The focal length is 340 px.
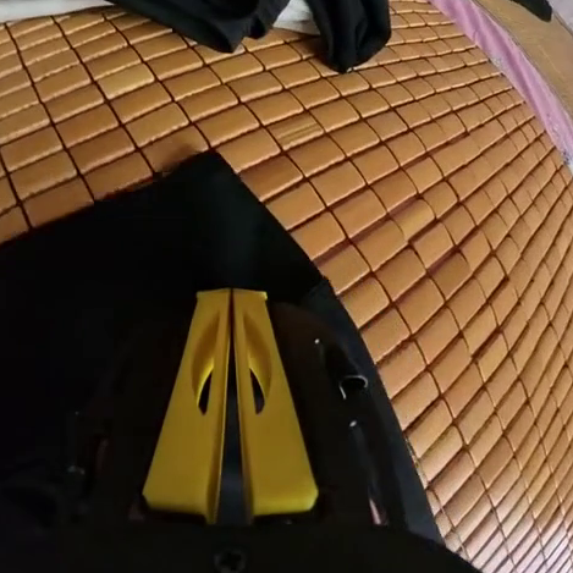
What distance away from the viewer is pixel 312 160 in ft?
0.64

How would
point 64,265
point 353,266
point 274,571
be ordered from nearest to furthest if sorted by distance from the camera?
1. point 274,571
2. point 64,265
3. point 353,266

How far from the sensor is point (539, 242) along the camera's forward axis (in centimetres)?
24.2

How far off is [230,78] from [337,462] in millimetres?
219

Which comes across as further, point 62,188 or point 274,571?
point 62,188

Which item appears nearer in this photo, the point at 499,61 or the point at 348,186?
the point at 348,186

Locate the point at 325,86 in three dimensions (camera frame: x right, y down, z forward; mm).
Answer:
(31, -138, 217)

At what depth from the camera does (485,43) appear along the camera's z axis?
1.100ft

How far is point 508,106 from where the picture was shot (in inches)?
11.56

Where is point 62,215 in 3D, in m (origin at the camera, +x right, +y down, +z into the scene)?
(-0.110, -0.036, 0.146)

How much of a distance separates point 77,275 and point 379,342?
152 millimetres

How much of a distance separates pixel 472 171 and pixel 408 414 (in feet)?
0.60

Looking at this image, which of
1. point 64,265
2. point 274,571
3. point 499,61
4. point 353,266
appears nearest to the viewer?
point 274,571

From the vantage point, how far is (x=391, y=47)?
0.852ft

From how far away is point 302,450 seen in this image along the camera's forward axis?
67mm

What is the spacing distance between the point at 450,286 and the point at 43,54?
12.22 inches

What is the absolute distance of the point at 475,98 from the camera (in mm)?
274

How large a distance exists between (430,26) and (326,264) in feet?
1.08

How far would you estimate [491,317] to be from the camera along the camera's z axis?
0.20m

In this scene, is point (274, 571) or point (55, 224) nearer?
point (274, 571)

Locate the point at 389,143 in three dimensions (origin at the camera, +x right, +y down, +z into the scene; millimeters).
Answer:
(71, -95, 217)

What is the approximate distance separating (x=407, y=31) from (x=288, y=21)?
152mm

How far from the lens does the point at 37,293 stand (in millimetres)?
130
